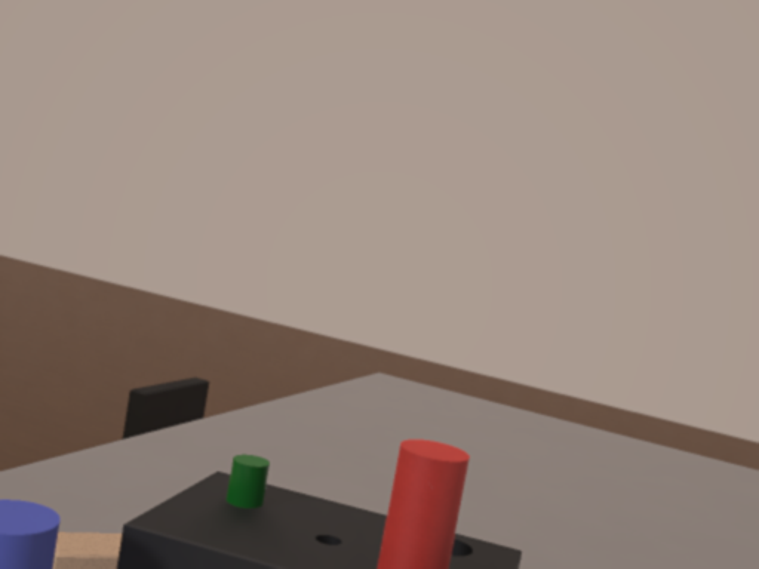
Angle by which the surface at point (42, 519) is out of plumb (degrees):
90
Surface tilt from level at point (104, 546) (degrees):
0
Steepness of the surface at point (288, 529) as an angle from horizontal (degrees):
0
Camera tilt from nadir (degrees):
85
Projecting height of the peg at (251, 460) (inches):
0.5
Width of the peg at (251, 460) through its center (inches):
0.4
